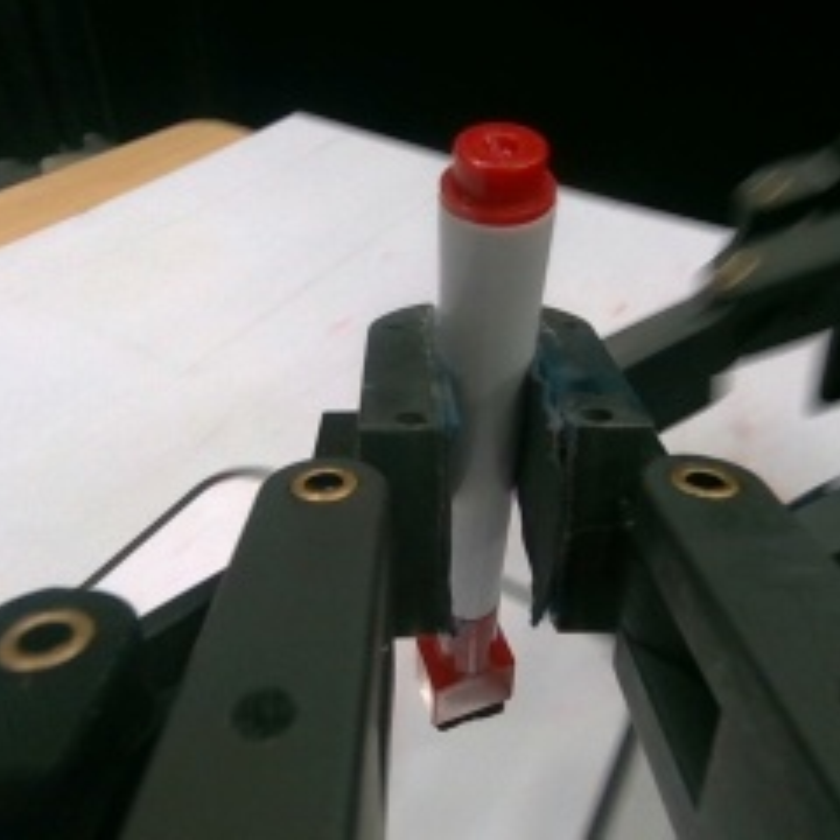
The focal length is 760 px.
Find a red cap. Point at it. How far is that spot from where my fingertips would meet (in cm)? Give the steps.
Where the fingertips would meet: pixel (467, 387), depth ~ 10.8 cm
Red cap: pixel (498, 183), depth ~ 8.1 cm
Forward = object depth - fingertip depth = 8.1 - 10.8 = -2.7 cm
Right of the fingertips ~ 0.2 cm
Down from the fingertips ~ -2.1 cm
Distance = sqrt(forward**2 + right**2 + down**2) = sqrt((-2.7)**2 + 0.2**2 + (-2.1)**2) = 3.4 cm
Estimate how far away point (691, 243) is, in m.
0.45
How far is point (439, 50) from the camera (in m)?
0.86
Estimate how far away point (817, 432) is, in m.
0.32
